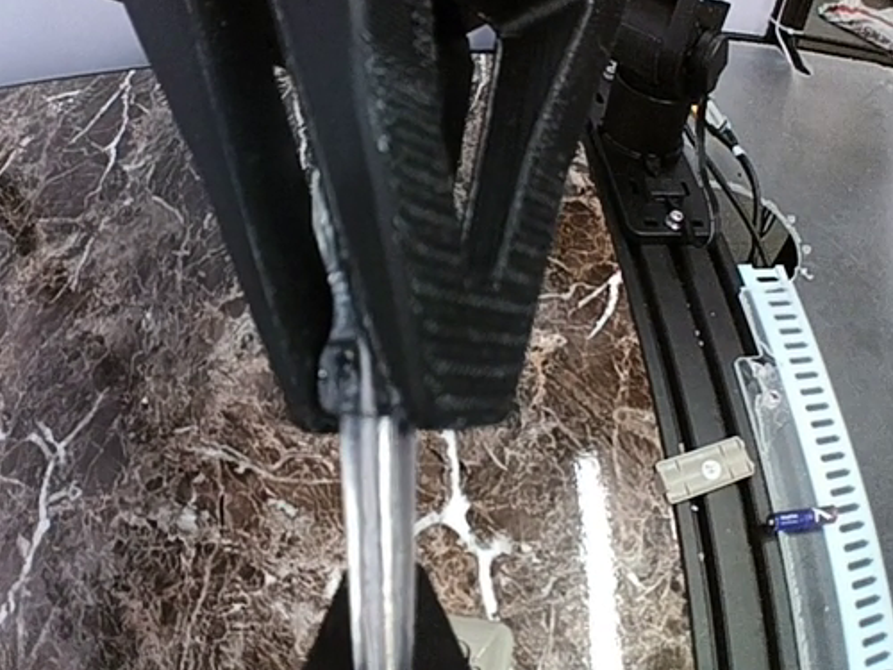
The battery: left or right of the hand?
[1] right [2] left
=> 1
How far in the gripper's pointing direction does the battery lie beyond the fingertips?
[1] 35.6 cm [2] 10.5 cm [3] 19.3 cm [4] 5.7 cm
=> 2
